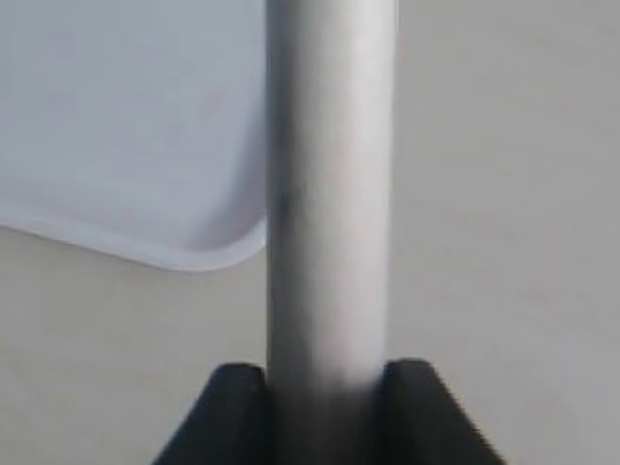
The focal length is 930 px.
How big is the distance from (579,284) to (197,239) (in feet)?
0.412

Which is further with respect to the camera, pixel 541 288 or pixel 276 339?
pixel 541 288

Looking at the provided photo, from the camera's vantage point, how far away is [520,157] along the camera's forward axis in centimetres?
30.8

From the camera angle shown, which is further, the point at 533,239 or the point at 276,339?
the point at 533,239

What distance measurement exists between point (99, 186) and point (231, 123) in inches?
1.85

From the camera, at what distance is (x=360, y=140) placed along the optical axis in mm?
98

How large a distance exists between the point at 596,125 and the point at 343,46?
235mm

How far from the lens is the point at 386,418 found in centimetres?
10.4

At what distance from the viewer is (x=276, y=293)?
10.5 centimetres

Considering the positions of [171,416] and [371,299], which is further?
[171,416]

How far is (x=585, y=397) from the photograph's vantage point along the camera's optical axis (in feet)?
1.001

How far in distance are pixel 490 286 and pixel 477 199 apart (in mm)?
29

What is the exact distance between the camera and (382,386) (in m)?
0.109

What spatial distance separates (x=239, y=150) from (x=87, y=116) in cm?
5.0

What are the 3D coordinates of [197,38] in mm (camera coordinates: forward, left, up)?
(305, 37, 64)

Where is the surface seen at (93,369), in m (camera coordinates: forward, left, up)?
(0.298, 0.068, -0.043)

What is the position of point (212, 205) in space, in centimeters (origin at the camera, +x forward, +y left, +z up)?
(30.1, 3.2, 0.9)

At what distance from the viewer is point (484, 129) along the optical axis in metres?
0.309

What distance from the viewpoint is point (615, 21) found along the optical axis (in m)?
0.313

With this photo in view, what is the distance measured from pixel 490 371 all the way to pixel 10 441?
0.152 metres

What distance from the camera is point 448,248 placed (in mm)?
305
